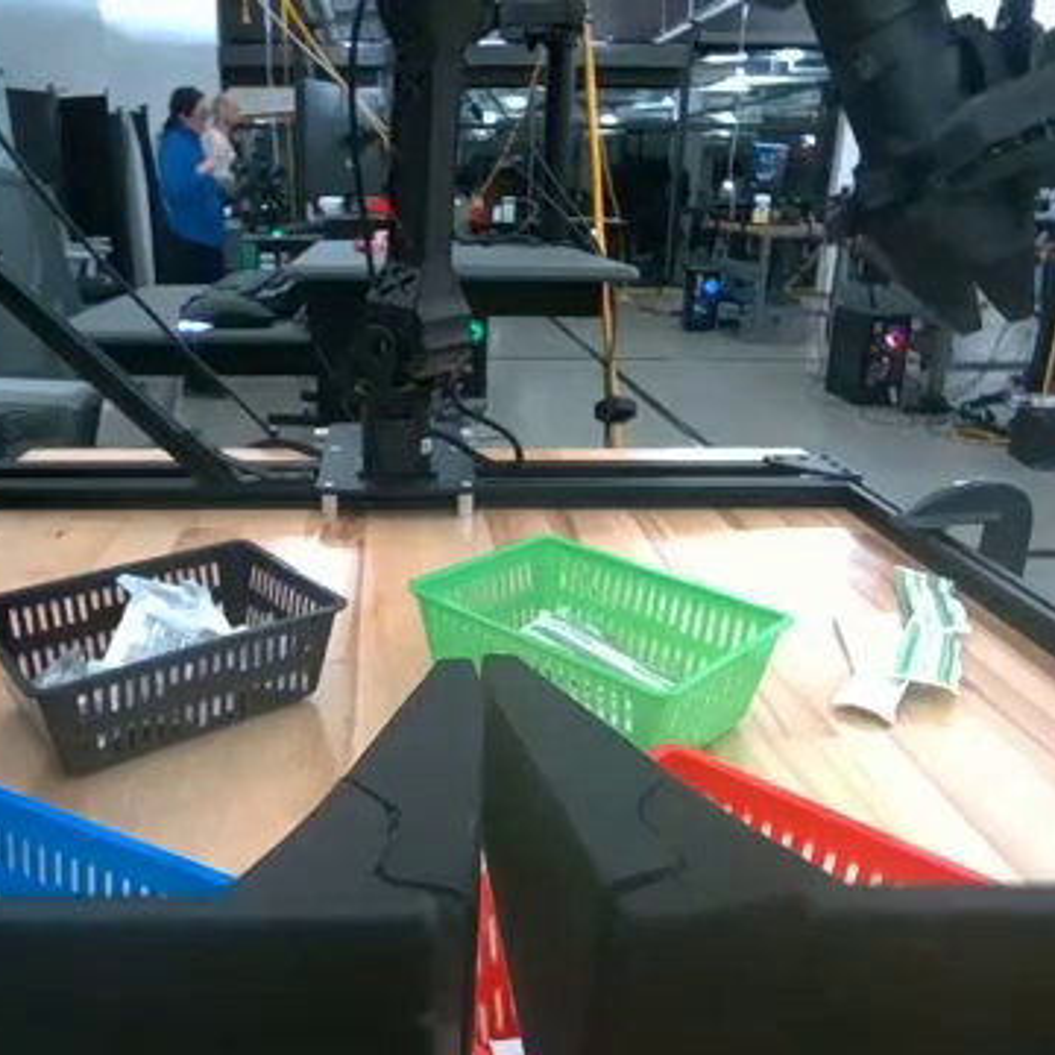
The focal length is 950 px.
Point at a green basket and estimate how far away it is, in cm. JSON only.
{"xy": [698, 634], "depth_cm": 47.7}
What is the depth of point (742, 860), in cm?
6.2
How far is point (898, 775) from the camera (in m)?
0.42
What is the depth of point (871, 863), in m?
0.29
